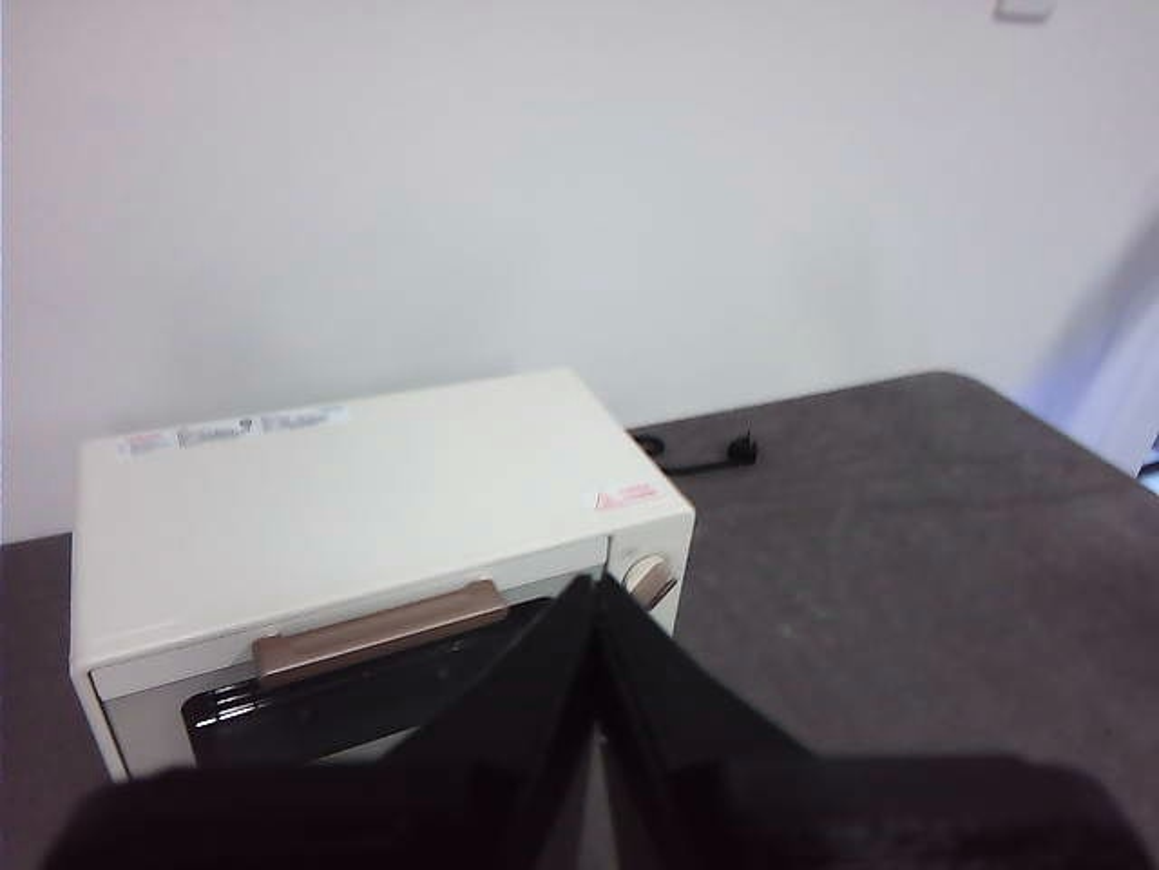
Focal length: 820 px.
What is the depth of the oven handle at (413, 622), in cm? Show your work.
True size: about 13.2 cm
Endpoints: (256, 665), (503, 599)
Apparent size = sqrt((503 - 256)^2 + (665 - 599)^2) = 256 px
Depth = focal length * true size / apparent size = 820 * 13.2 / 256 = 42.3 cm
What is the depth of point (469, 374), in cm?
85.2
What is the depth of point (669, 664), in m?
0.10
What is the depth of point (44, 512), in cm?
73.8
